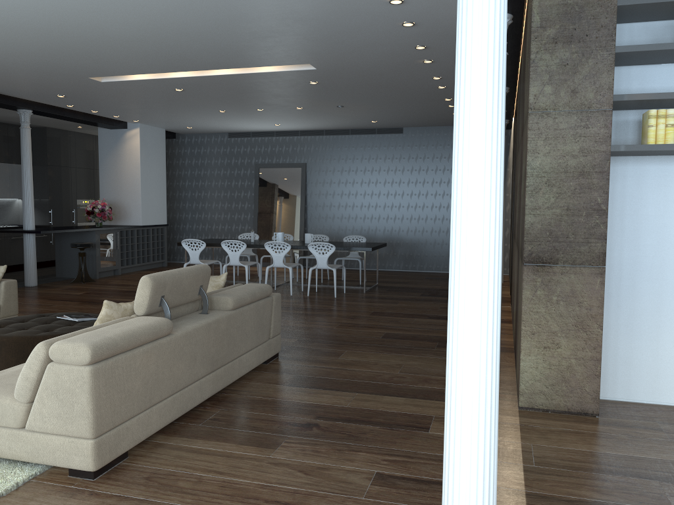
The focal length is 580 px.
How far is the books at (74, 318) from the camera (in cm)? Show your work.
Edge pixels: (56, 316), (95, 320)
Real size ~ 34.9 cm
Apparent size = sqrt((95 - 56)**2 + (320 - 316)**2) = 39 px
Distance from the camera = focal length * real size / apparent size = 580 * 34.9 / 39 = 519.0 cm
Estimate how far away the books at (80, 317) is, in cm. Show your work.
Edge pixels: (59, 317), (96, 318)
Real size ~ 32.7 cm
Apparent size = sqrt((96 - 59)**2 + (318 - 317)**2) = 37 px
Distance from the camera = focal length * real size / apparent size = 580 * 32.7 / 37 = 512.6 cm
